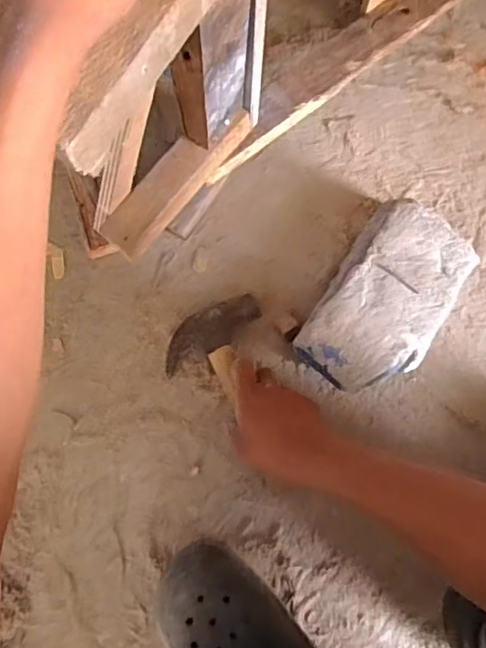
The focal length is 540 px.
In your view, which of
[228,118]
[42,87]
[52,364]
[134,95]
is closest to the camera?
[42,87]

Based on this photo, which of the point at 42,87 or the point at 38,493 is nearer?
the point at 42,87

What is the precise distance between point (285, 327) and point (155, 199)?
20.7cm

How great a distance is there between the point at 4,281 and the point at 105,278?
1.331 ft

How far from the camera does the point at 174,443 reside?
600 millimetres

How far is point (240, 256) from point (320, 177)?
0.136 metres

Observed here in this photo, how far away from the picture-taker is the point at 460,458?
615 millimetres

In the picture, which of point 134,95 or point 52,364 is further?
point 52,364

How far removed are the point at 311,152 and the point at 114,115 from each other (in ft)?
1.246

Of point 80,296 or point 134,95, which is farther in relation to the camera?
point 80,296

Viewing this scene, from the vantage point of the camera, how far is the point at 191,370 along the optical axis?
61.2 centimetres

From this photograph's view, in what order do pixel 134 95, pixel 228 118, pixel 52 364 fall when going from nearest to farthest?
pixel 134 95, pixel 228 118, pixel 52 364

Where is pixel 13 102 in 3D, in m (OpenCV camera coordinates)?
(-0.101, -0.097, 0.231)

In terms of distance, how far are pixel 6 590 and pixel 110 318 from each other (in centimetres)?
31.0

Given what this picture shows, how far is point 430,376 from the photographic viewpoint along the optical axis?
2.064ft

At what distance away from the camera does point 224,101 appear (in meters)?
0.507

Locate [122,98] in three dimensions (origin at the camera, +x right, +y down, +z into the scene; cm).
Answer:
(-7.2, -13.5, 31.8)

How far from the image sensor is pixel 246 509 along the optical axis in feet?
1.940

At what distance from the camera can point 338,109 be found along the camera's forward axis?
0.677 metres

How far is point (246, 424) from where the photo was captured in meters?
0.512

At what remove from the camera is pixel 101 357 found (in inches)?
24.14

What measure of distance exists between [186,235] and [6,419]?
43.3 centimetres

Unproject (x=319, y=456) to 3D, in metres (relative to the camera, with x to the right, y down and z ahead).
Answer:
(0.062, 0.109, 0.451)
